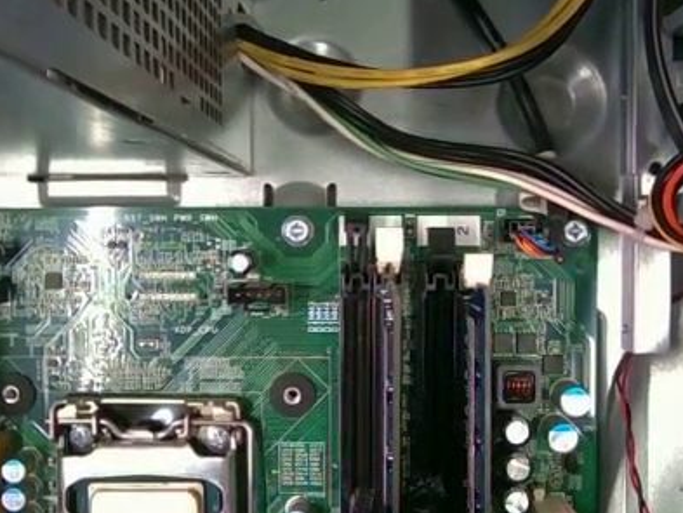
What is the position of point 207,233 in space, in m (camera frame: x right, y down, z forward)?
(-0.035, -0.006, 0.182)

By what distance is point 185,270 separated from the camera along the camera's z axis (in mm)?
182

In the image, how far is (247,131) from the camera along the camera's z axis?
18.0 centimetres

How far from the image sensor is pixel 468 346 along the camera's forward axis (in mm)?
163

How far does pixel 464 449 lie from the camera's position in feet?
0.535

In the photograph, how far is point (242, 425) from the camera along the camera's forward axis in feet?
0.593

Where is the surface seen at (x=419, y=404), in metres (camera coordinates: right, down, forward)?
(0.018, 0.035, 0.162)

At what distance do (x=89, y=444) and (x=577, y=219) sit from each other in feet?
0.459

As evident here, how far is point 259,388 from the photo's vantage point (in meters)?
0.182

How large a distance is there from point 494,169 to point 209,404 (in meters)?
0.096

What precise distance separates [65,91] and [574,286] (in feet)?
0.463

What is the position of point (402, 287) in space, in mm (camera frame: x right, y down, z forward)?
(15, 8, 171)

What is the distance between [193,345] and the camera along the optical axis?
18.3cm

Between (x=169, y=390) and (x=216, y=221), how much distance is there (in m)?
0.046

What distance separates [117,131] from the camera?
10.3cm

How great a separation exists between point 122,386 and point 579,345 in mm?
121

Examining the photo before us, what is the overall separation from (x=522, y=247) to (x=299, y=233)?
58mm

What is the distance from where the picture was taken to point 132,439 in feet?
0.592
